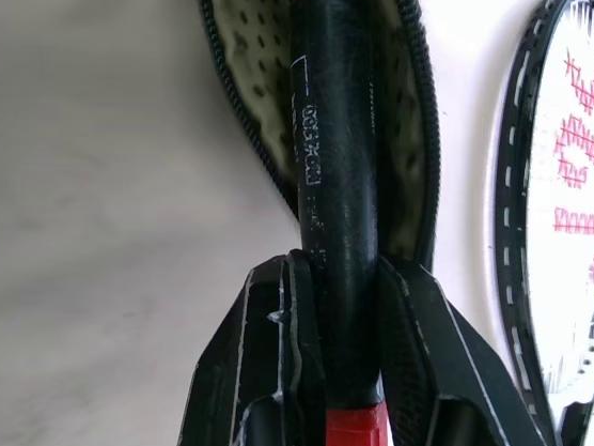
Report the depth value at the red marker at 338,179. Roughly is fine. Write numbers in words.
nine centimetres
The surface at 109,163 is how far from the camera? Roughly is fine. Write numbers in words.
twelve centimetres
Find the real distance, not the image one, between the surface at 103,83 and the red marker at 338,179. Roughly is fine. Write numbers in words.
eight centimetres
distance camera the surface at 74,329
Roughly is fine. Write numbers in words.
twelve centimetres
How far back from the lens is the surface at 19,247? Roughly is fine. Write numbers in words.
eleven centimetres
